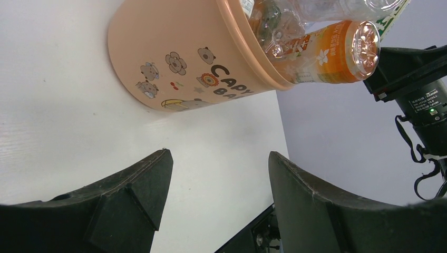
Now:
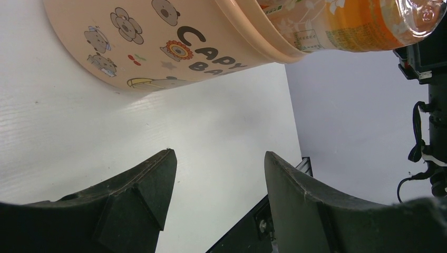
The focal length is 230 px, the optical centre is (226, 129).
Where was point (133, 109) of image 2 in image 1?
[159, 125]
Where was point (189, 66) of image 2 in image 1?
[213, 91]
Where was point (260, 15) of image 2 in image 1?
[265, 60]
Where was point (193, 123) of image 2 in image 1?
[202, 141]
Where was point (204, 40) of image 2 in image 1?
[228, 73]
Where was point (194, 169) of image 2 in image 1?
[203, 180]
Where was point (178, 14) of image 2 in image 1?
[214, 57]
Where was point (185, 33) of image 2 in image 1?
[216, 69]
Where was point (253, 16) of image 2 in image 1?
[261, 60]
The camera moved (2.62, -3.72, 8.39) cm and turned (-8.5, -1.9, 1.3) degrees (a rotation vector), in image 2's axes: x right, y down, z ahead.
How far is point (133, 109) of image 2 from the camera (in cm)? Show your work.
In image 1: (159, 125)
Lens distortion: small
Corrected for the turn = (159, 125) rotated by (8.5, 1.9, -1.3) degrees = (166, 92)
Disparity in x = 166 - 133 = 33 px
Pixels from centre = 166 - 226 = -60 px
Depth = (focal length × move right - pixels from centre × move ahead) / disparity = (230 × 2.62 - (-60) × 8.39) / 33 = (602.6 - (-503.4)) / 33 = 1106 / 33 = 33.5 cm
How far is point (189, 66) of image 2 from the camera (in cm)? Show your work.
In image 1: (213, 91)
Lens distortion: small
Corrected for the turn = (213, 91) rotated by (8.5, 1.9, -1.3) degrees = (219, 55)
Disparity in x = 219 - 189 = 30 px
Pixels from centre = 219 - 226 = -7 px
Depth = (focal length × move right - pixels from centre × move ahead) / disparity = (230 × 2.62 - (-7) × 8.39) / 30 = (602.6 - (-58.73)) / 30 = 661.33 / 30 = 22.0 cm
